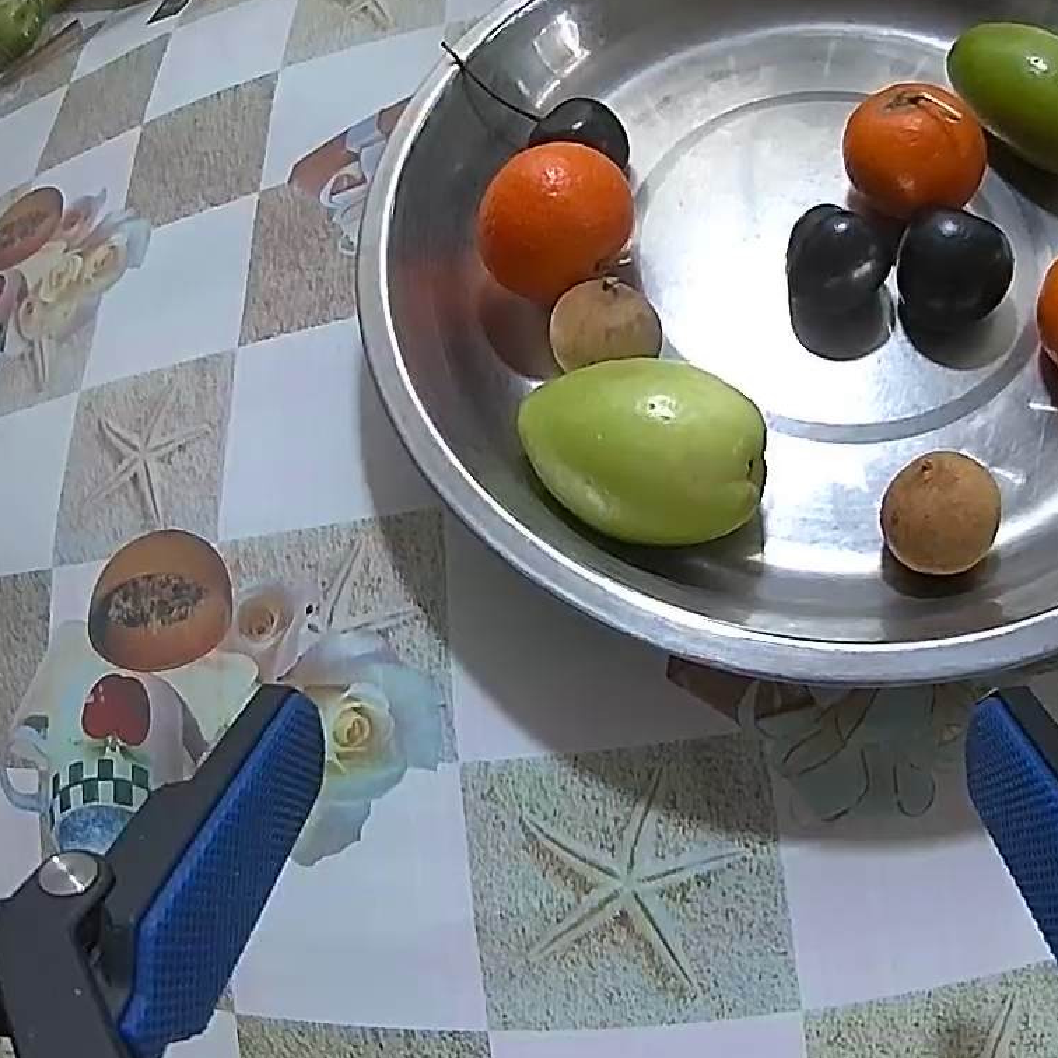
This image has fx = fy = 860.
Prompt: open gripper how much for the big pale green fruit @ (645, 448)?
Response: Probably around 50 mm.

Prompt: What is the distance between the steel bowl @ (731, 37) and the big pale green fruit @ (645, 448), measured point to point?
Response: roughly 160 mm

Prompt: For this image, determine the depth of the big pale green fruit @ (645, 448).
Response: The depth is 168 mm.

